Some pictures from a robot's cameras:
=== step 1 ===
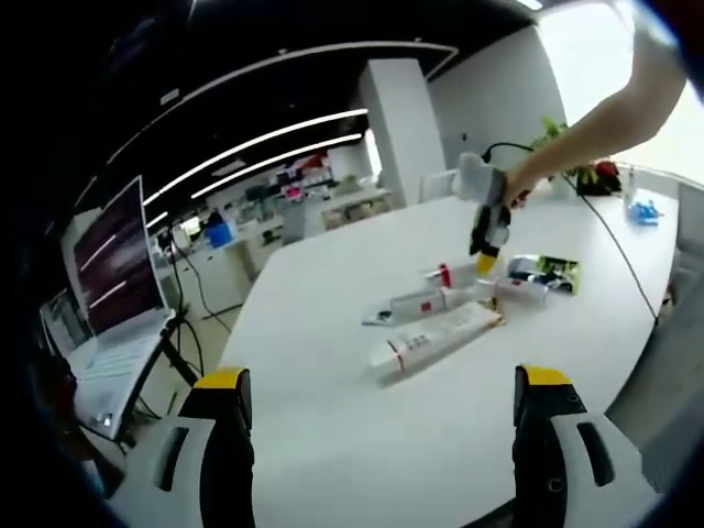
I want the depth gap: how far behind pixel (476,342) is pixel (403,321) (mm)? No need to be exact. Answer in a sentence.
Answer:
Along the optical axis, pixel (403,321) is offset behind pixel (476,342) by 83 mm.
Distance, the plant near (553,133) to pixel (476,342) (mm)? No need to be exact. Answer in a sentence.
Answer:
Going straight from the plant near (553,133) to pixel (476,342) covers 1059 mm.
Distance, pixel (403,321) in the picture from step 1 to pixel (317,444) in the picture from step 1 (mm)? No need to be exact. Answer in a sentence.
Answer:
Taking depth into account, pixel (403,321) in the picture from step 1 and pixel (317,444) in the picture from step 1 are 219 mm apart.
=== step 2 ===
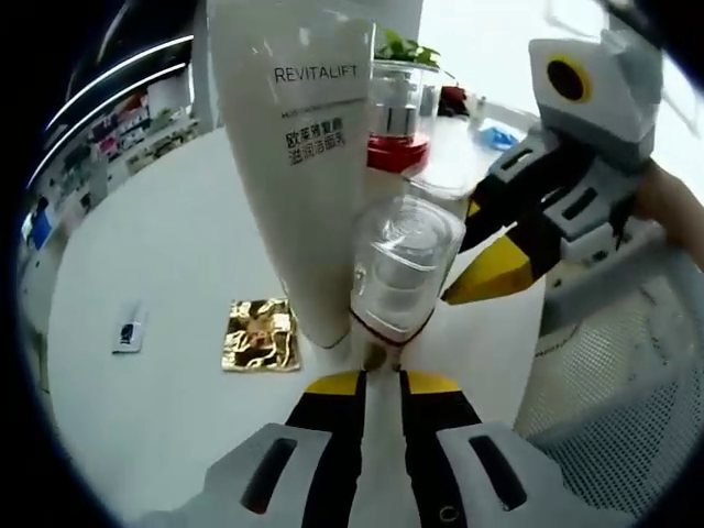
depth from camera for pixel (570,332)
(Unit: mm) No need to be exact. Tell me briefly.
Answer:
Pixel (570,332) is at a depth of 161 mm.
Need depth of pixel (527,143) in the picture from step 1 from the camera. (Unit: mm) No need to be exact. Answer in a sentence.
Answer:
The range from the camera to pixel (527,143) in the picture from step 1 is 1836 mm.
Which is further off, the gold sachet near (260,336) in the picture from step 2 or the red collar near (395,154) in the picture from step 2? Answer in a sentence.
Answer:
Comparing the gold sachet near (260,336) in the picture from step 2 with the red collar near (395,154) in the picture from step 2, the object at greater depth is the gold sachet.
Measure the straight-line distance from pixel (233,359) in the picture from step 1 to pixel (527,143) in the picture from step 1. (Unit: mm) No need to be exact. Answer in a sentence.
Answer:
Taking depth into account, pixel (233,359) in the picture from step 1 and pixel (527,143) in the picture from step 1 are 2856 mm apart.
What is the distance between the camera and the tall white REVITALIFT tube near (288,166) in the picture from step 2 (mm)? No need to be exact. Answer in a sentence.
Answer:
Looking through the camera, the tall white REVITALIFT tube near (288,166) in the picture from step 2 is about 50 mm away.
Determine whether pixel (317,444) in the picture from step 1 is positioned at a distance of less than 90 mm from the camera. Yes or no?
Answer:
no
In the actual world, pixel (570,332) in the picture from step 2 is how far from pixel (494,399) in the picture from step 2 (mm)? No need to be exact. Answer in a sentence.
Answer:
Pixel (570,332) in the picture from step 2 and pixel (494,399) in the picture from step 2 are 111 mm apart.
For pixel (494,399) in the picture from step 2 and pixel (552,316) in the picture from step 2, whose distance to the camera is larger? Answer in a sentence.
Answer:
Comparing how far pixel (494,399) in the picture from step 2 and pixel (552,316) in the picture from step 2 are from the camera, the farther is pixel (552,316) in the picture from step 2.
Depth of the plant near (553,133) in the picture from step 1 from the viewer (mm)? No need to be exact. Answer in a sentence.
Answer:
The camera sees the plant near (553,133) in the picture from step 1 at a depth of 676 mm.
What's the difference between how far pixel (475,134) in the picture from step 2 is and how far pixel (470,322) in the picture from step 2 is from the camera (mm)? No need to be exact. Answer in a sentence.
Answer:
Subtracting the depth of pixel (470,322) in the picture from step 2 from that of pixel (475,134) in the picture from step 2 gives 503 mm.
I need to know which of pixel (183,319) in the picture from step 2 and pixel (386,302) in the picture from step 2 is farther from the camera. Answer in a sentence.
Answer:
Between pixel (183,319) in the picture from step 2 and pixel (386,302) in the picture from step 2, the one lying at greater depth is pixel (183,319) in the picture from step 2.
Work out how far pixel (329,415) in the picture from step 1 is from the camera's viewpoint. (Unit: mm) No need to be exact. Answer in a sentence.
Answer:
The picture puts pixel (329,415) in the picture from step 1 at a depth of 222 mm.
